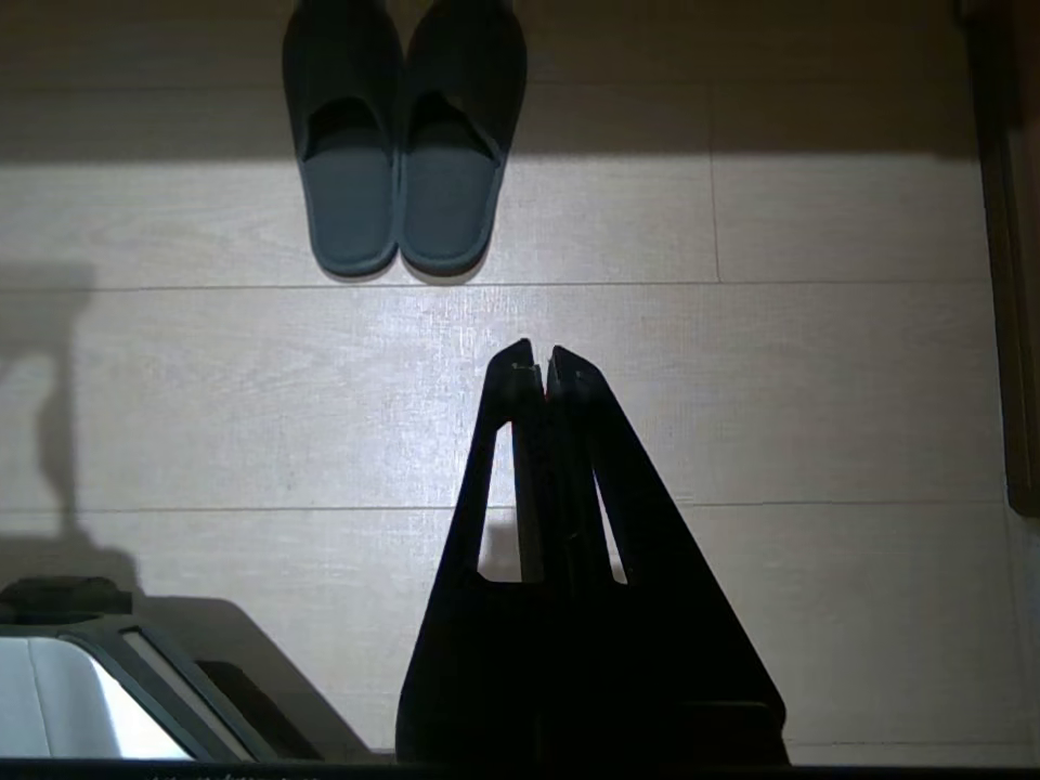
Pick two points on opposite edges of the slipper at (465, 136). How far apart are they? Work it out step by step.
True size ≈ 10.1 cm
Edges: (399, 124), (509, 145)
Size in pixels = √((509 − 399)² + (145 − 124)²) = 112 px
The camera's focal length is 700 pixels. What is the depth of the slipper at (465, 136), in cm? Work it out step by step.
Depth = focal length × true size / size in pixels = 700 × 10.1 / 112 = 63.1 cm
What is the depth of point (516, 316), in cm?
62.4
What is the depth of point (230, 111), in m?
0.651
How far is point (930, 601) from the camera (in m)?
0.588
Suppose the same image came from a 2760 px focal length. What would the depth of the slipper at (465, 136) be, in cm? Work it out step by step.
Depth = focal length × true size / size in pixels = 2760 × 10.1 / 112 = 248.9 cm
